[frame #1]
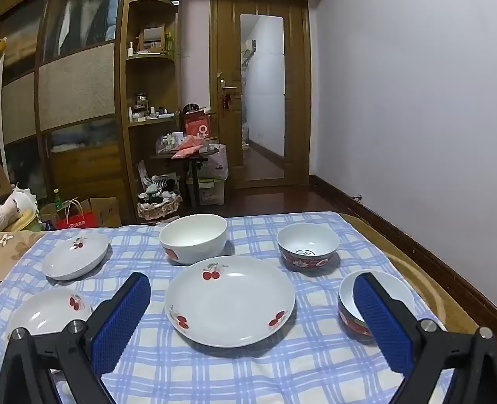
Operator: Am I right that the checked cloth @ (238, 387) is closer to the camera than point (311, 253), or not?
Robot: Yes.
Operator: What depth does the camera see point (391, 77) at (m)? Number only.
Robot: 1.08
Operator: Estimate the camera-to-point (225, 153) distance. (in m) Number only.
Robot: 1.73
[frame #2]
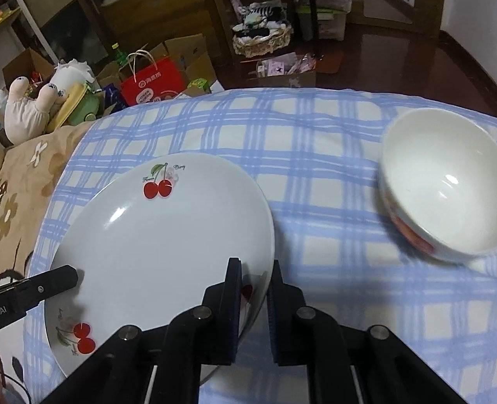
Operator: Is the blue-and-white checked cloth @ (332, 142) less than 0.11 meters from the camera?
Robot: No.
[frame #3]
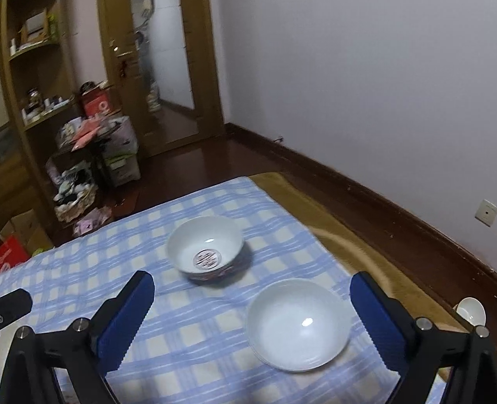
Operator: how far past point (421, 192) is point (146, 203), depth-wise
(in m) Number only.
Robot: 0.53
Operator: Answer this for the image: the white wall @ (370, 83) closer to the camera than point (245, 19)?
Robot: Yes.
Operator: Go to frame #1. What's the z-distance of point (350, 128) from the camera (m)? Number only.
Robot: 1.61
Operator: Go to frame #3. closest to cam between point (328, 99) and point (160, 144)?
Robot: point (328, 99)
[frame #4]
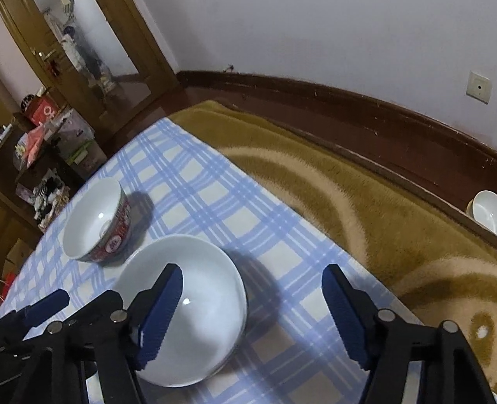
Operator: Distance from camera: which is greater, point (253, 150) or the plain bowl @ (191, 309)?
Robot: point (253, 150)
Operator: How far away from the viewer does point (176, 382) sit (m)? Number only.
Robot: 0.12
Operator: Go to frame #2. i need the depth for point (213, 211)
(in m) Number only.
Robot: 0.16
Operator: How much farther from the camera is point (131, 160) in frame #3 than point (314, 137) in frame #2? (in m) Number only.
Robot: 1.26
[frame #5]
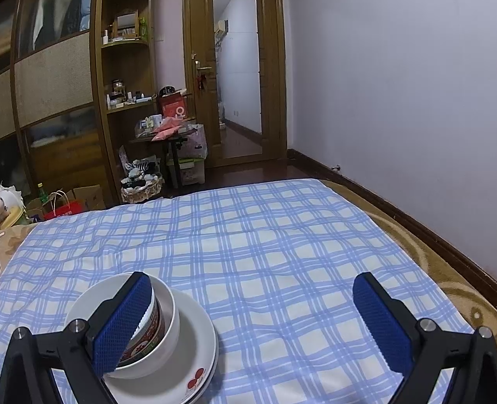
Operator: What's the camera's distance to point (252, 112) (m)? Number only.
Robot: 2.18
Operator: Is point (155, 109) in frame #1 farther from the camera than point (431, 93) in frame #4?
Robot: Yes.
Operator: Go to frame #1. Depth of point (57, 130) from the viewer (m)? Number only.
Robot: 1.26
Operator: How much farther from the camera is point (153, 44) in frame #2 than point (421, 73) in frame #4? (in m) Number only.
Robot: 0.49
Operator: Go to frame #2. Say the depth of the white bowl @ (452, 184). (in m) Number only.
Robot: 0.16
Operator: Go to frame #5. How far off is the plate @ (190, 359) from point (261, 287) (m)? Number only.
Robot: 0.15
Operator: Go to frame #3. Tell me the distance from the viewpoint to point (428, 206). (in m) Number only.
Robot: 0.83
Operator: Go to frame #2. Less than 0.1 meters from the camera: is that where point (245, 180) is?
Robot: No.
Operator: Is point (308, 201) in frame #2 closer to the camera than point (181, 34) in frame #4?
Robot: Yes.
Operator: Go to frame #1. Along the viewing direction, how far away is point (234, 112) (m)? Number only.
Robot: 1.99
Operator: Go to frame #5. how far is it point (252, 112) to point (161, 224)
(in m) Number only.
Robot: 1.92
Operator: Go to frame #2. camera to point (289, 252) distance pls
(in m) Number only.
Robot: 0.18
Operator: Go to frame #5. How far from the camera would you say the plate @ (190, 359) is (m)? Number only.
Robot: 0.23
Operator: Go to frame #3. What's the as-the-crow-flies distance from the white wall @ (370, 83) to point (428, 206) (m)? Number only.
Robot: 0.60
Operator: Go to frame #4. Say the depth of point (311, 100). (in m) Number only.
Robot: 1.08
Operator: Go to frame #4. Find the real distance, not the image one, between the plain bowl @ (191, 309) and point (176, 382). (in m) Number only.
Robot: 0.07
